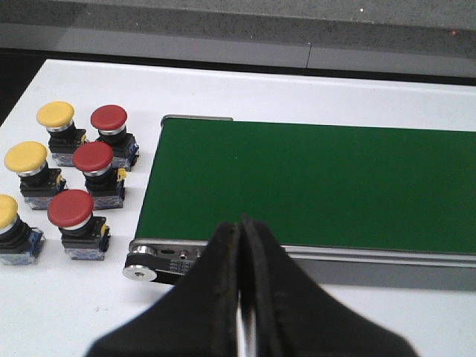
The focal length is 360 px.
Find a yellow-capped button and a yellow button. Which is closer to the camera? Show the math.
Yellow-capped button: at (9, 206), depth ≈ 31.7 cm
Yellow button: at (27, 155), depth ≈ 35.4 cm
Compare the depths: 31.7 < 35.4
Closer: yellow-capped button
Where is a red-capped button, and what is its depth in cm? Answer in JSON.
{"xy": [71, 206], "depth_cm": 31.9}
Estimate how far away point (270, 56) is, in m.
0.559
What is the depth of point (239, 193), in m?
0.343
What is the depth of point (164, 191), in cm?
34.1
